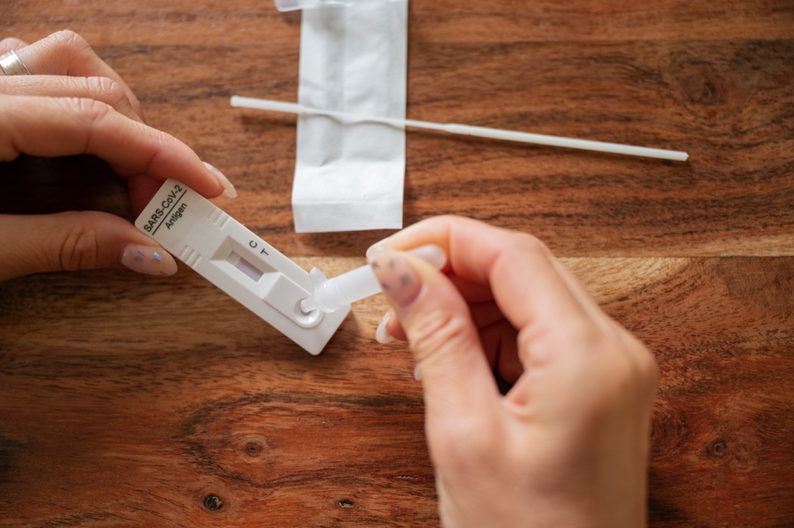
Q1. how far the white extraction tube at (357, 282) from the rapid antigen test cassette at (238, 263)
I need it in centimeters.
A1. 4.9 centimeters.

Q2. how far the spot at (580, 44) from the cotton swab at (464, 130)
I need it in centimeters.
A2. 5.1 centimeters.

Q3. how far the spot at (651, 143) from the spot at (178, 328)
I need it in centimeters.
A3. 16.8 centimeters.

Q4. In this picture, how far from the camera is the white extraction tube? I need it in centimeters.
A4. 21.9 centimeters.

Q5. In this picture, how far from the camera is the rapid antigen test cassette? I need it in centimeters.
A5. 24.9 centimeters.

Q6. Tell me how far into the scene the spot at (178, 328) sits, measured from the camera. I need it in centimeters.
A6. 25.5 centimeters.

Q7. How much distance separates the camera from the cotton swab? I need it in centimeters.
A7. 26.3 centimeters.

